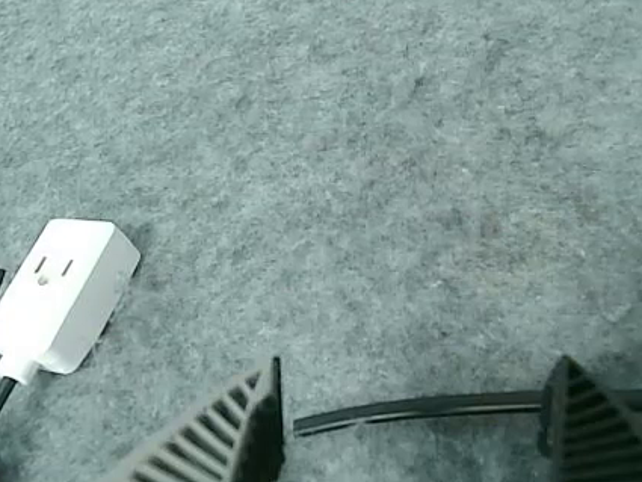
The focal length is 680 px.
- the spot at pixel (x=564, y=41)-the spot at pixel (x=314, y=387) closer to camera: the spot at pixel (x=314, y=387)
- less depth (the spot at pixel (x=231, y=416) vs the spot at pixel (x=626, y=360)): the spot at pixel (x=231, y=416)
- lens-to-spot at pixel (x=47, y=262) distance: 221 mm
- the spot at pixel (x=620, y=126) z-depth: 207 mm
